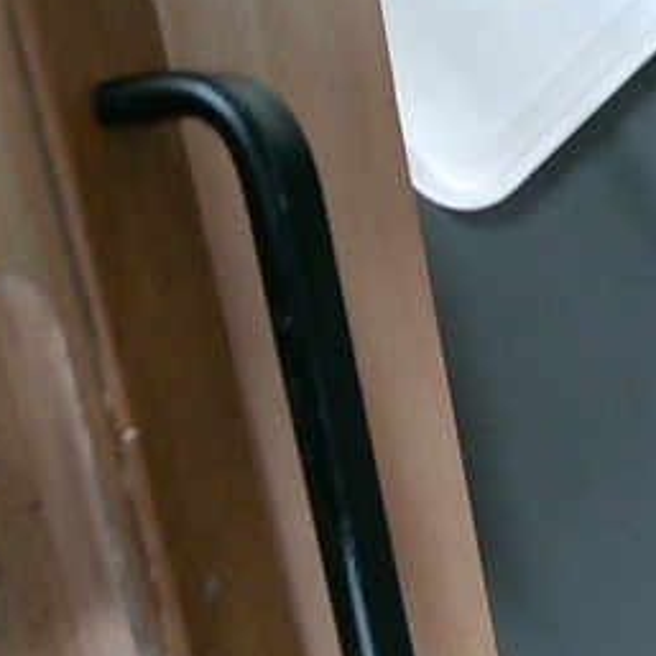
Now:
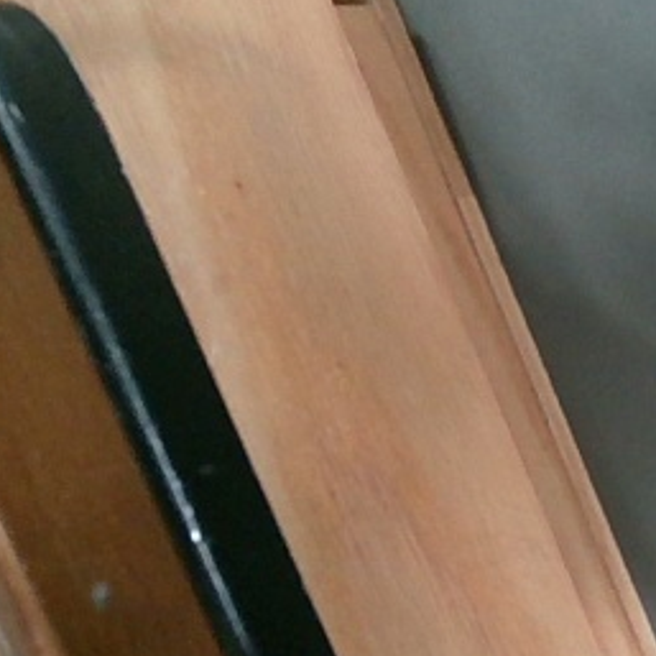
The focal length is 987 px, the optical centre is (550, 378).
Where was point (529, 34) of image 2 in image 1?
hidden
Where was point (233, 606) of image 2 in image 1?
moved
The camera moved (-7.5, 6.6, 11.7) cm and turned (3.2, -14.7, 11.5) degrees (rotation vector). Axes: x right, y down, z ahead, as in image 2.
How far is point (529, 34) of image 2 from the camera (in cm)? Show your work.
Match in image 1: hidden, so can't triangulate
Depth ≈ 39.8 cm
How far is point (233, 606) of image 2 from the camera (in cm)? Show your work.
Match in image 1: it moved, so can't triangulate
Depth ≈ 13.3 cm
